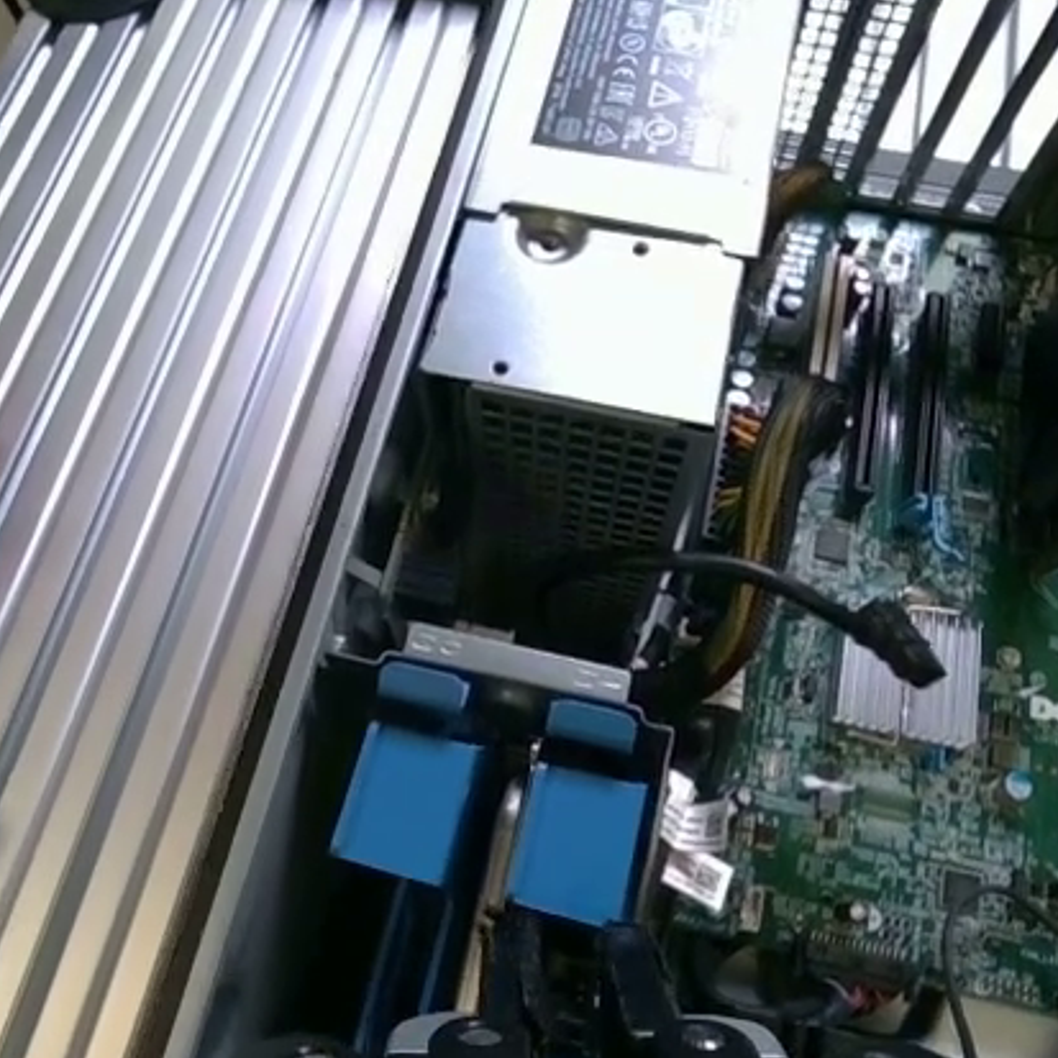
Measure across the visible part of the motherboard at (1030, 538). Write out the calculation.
Actual span ≈ 24.4 cm
Edges: (990, 997), (1054, 273)
Span in the image = √((1054 - 990)² + (997 - 273)²) = 727 px
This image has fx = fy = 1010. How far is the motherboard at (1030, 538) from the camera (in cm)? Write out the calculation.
Distance = focal length · actual span / span in the image = 1010 · 24.4 / 727 = 33.9 cm
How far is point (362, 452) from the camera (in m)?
0.20
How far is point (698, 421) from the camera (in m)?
0.20
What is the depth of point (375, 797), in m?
0.19
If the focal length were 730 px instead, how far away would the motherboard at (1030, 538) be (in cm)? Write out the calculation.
Distance = focal length · actual span / span in the image = 730 · 24.4 / 727 = 24.5 cm
